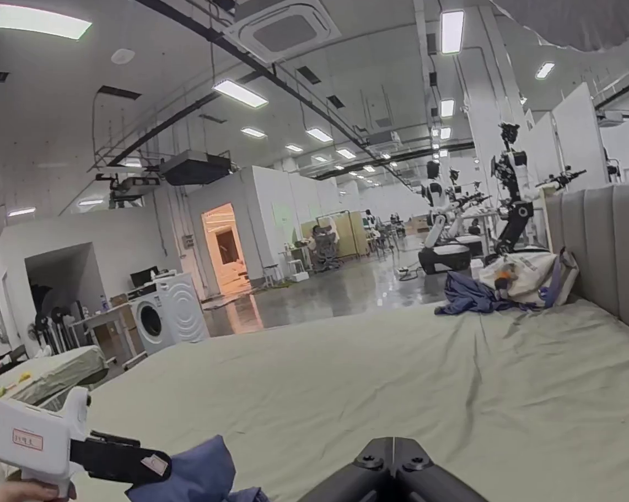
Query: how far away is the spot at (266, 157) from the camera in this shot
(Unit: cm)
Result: Around 835.5 cm.
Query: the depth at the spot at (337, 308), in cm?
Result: Around 374.0 cm.
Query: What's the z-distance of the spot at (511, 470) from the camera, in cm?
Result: Around 26.7 cm.
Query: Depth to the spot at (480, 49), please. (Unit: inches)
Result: Around 201.6 in.
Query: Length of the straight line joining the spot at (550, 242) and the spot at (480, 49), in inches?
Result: Around 251.0 in.
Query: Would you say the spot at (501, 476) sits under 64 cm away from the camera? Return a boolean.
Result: True
